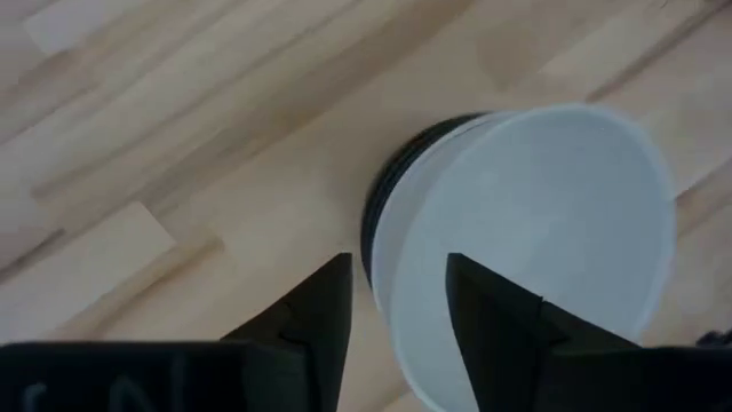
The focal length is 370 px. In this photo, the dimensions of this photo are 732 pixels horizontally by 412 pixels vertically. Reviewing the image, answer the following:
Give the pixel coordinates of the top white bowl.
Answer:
[538, 239]

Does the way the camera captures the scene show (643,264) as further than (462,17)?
No

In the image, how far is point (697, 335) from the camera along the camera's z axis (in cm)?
42.3

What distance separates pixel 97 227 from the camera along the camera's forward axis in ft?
0.832

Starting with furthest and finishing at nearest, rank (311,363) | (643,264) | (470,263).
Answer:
(643,264)
(470,263)
(311,363)

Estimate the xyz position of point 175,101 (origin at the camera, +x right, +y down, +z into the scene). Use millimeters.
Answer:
(-130, -73, 248)

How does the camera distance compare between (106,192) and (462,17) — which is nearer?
(106,192)

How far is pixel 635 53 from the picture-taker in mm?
320

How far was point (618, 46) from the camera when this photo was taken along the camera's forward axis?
12.37 inches

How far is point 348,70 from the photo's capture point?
26.8 cm

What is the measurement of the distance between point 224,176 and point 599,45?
324 millimetres

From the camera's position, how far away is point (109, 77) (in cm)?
23.6

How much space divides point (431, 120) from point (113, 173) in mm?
231

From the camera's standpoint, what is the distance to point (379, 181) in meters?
0.292

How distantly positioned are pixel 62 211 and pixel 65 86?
0.268 feet

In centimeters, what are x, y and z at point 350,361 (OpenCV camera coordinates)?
(-1.6, 13.2, 32.4)

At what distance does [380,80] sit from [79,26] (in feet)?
0.638

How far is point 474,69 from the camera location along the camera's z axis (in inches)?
11.40
